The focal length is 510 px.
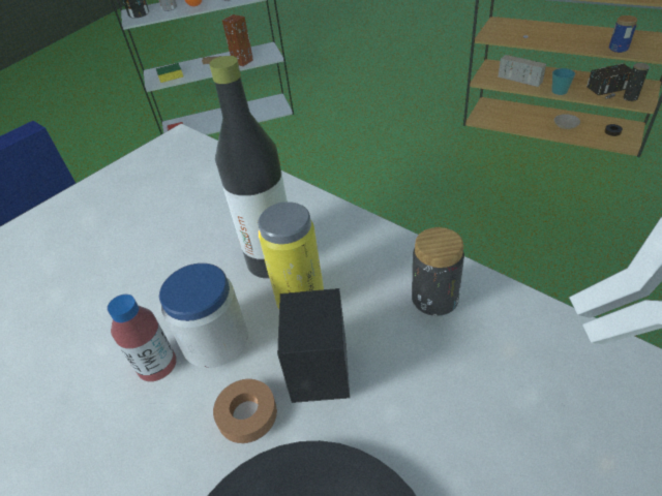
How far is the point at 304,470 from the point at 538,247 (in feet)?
4.750

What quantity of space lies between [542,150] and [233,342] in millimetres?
1888

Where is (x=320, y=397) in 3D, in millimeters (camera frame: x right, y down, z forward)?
(-12, 168, 578)

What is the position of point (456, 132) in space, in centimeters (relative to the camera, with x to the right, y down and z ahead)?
(55.8, -51.2, 228.3)

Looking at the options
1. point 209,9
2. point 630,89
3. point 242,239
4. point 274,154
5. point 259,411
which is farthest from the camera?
point 209,9

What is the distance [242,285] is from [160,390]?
178 millimetres

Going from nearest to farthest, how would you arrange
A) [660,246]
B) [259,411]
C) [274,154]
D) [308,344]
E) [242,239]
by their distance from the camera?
[660,246], [308,344], [259,411], [274,154], [242,239]

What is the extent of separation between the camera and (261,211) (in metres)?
0.641

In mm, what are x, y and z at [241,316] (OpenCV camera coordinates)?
(-109, 84, 625)

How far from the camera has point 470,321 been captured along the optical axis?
2.108ft

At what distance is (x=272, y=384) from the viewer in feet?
1.983

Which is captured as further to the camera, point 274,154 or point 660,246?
point 274,154

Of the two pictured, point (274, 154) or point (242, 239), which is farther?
point (242, 239)

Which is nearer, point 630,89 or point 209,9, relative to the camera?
point 630,89

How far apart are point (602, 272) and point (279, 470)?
4.796 feet

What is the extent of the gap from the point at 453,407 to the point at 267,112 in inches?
87.09

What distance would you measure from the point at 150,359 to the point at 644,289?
516mm

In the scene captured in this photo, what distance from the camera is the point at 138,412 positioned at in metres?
0.595

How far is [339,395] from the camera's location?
57.6 centimetres

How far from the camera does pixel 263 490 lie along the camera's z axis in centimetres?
50.8

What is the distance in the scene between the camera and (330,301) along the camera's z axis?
1.829 feet

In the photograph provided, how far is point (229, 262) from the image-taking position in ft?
2.482

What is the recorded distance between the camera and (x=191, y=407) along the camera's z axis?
1.946 ft
